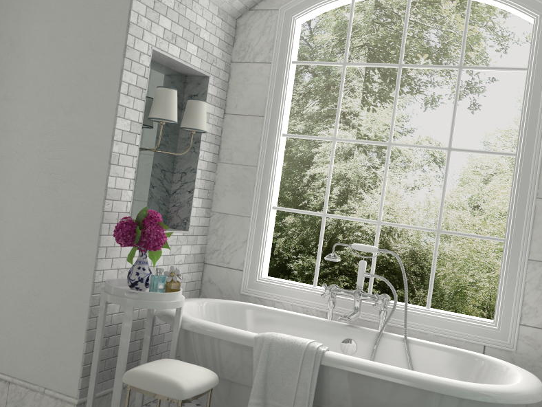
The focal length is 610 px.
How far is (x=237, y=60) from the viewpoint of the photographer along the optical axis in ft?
14.6

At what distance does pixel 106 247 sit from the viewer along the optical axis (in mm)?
3450

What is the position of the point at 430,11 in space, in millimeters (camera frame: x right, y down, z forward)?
(2348, -2831, 8996)

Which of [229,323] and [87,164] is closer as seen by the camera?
[87,164]

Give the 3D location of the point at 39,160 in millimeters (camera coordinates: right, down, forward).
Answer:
(-1378, -256, 3593)

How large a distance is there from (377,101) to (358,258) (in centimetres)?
239

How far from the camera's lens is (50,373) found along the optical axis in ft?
11.4

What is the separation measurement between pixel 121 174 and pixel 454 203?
6.29 m

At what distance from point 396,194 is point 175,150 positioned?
5.41 meters

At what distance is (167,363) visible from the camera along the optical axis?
9.72ft

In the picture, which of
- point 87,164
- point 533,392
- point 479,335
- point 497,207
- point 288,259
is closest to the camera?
point 533,392

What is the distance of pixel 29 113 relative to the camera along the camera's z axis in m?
3.65

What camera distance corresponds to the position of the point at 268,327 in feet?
12.9

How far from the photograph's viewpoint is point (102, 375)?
356 centimetres

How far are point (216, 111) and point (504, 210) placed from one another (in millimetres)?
5512

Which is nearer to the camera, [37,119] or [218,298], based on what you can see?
[37,119]

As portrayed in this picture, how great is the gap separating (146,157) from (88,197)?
0.66 metres

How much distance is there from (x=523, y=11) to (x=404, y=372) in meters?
2.32

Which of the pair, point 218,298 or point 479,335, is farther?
point 218,298

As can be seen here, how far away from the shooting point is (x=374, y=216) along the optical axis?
30.1 feet

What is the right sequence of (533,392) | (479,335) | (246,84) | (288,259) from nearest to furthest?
(533,392) → (479,335) → (246,84) → (288,259)

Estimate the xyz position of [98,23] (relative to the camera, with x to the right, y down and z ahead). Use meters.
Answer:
(-0.99, -1.03, 3.46)

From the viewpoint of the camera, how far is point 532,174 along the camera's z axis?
3628 mm
